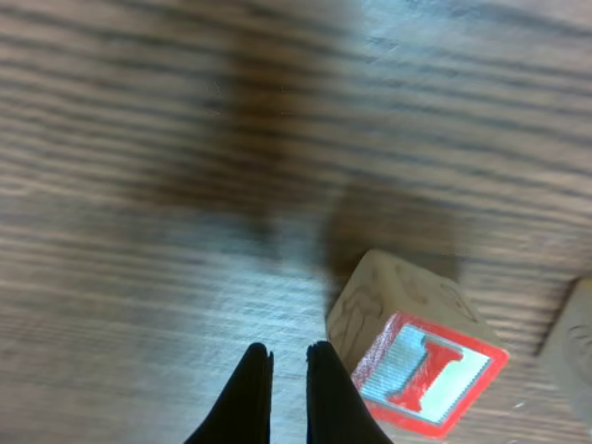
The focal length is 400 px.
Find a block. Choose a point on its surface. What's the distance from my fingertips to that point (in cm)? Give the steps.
Where the fingertips would meet: at (279, 364), depth ≈ 9.5 cm
Block: at (415, 341), depth ≈ 8.7 cm
Forward = object depth - fingertip depth = 8.7 - 9.5 = -0.8 cm
Right of the fingertips ≈ 3.0 cm
Down from the fingertips ≈ -0.8 cm
Distance = √(forward² + right² + down²) = √((-0.8)² + 3.0² + (-0.8)²) = 3.2 cm
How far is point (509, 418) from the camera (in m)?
0.134
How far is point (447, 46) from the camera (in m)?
0.092
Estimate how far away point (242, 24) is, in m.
0.092
